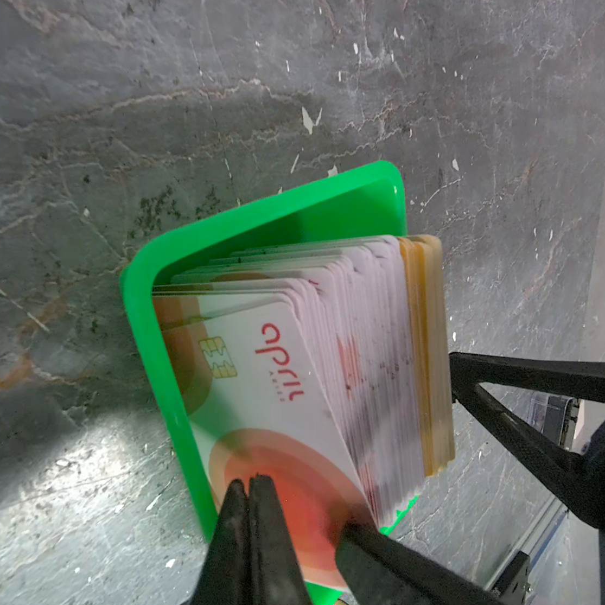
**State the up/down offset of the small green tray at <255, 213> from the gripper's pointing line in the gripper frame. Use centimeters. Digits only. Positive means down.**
-6.5

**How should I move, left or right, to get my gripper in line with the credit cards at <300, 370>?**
right

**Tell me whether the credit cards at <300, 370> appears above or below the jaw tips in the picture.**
above

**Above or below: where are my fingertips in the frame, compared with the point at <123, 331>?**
below

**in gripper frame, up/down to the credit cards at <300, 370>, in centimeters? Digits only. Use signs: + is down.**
-3.6

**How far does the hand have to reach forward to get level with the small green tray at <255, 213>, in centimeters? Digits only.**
2.4

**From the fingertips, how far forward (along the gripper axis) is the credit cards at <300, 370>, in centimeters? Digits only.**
0.6

